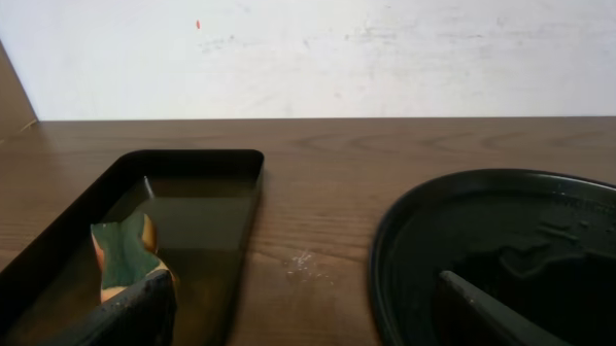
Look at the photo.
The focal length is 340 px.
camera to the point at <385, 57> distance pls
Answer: Close to 55.2 cm.
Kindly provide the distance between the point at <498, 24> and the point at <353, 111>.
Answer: They're about 26.1 cm apart.
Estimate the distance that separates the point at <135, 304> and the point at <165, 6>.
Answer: 57.4 cm or so.
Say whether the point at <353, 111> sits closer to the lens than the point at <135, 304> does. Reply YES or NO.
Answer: NO
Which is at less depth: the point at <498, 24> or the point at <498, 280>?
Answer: the point at <498, 280>
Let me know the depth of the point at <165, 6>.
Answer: I'd estimate 52.8 cm.
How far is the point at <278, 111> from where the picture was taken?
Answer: About 61.2 cm from the camera.
